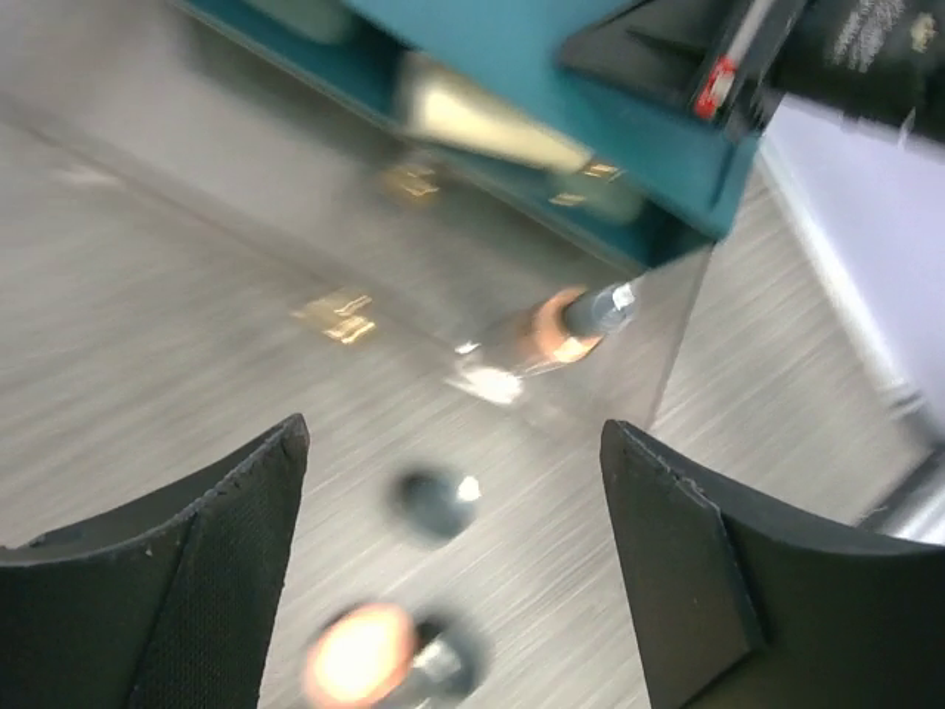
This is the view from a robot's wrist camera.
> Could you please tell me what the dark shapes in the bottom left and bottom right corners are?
They are the two fingers of the gripper.
> How far in front of the end effector tip, along its axis, is the point located at 431,499?
3.4 in
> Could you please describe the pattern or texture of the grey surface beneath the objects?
It has faint, blurry streaks that look like wood grain.
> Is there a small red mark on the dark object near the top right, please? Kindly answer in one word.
Yes
> distance left right from fingers to the point located at 431,499?
0.9 in left
